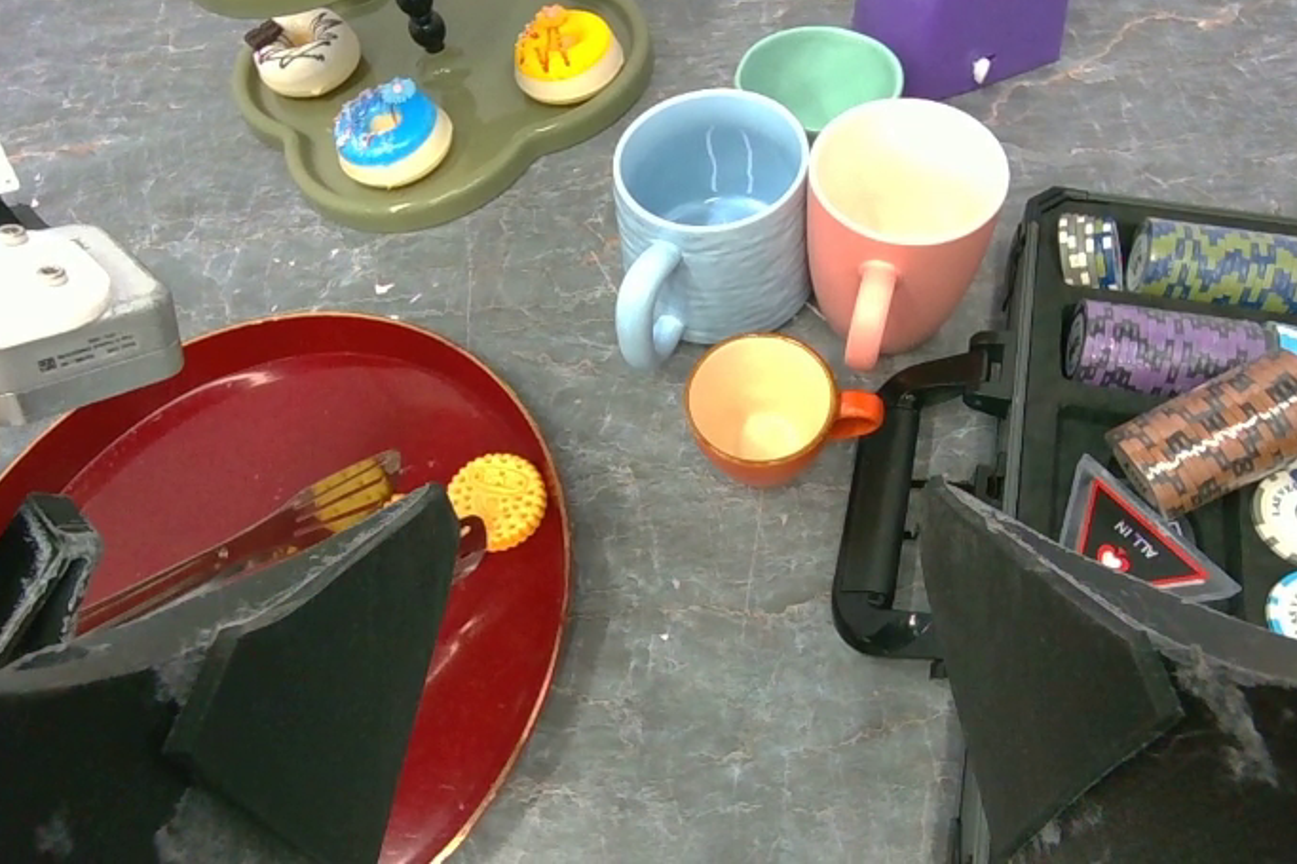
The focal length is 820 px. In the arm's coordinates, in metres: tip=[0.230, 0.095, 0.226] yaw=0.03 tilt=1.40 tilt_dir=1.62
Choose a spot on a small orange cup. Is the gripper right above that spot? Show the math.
Small orange cup: pixel (766, 401)
Spot straight below the gripper: (739, 712)
Error right in the image ≈ 0.018 m
Error up in the image ≈ 0.118 m
Image right, in the arm's axes = (cos(yaw), sin(yaw)) = (cos(0.03), sin(0.03)) = (1.000, 0.030)
Image up, in the arm's axes = (-sin(yaw), cos(yaw)) = (-0.030, 1.000)
Move = error right · image right + error up · image up = 0.018 · (1.000, 0.030) + 0.118 · (-0.030, 1.000) = (0.014, 0.119) m
New position = tip + move = (0.230, 0.095) + (0.014, 0.119) = (0.244, 0.214) m
Length of the move = √(0.014² + 0.119²) = 0.120 m
Lined up (within 0.02 m)? 0.120 ≥ 0.02, so no
